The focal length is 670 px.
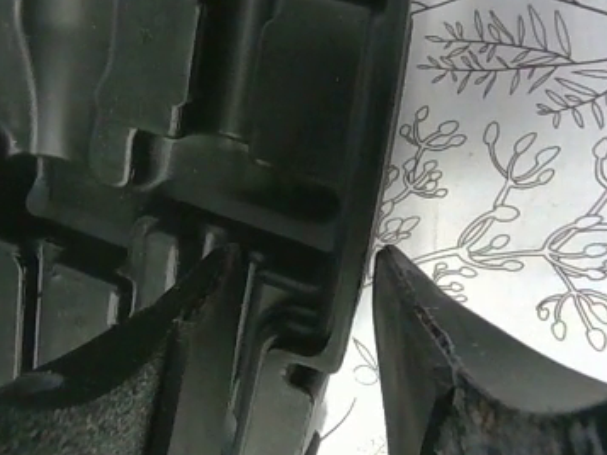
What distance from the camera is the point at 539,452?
1.90 inches

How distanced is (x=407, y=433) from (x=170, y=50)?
93 mm

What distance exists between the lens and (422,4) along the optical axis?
14.3 centimetres

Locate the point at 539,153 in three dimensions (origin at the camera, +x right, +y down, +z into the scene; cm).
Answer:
(5.3, -1.7, 14.7)

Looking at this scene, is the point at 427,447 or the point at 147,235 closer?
the point at 427,447

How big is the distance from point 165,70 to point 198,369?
0.245 feet

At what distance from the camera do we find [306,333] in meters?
0.155

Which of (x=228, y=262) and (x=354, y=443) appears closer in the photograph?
(x=228, y=262)

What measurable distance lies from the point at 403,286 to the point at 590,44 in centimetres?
6.7

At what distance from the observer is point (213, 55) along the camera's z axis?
14.8cm

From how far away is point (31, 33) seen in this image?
15.9 cm

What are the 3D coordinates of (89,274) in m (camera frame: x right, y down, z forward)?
(-0.055, 0.012, 0.174)

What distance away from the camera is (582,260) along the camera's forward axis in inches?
6.04

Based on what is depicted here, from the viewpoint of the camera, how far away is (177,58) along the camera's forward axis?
0.144m

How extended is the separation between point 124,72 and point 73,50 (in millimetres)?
18

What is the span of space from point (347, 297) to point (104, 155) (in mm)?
68

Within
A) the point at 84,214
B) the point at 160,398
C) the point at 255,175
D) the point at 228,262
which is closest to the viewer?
the point at 160,398

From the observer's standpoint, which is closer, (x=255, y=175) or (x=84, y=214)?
(x=255, y=175)

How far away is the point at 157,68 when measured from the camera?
0.147 m

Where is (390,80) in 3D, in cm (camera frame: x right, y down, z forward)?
(1.8, -3.0, 13.6)

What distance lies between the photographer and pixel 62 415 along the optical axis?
49 mm

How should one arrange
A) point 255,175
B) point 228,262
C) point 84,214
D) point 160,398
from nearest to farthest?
point 160,398 → point 228,262 → point 255,175 → point 84,214

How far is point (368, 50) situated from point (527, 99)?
3.7 cm
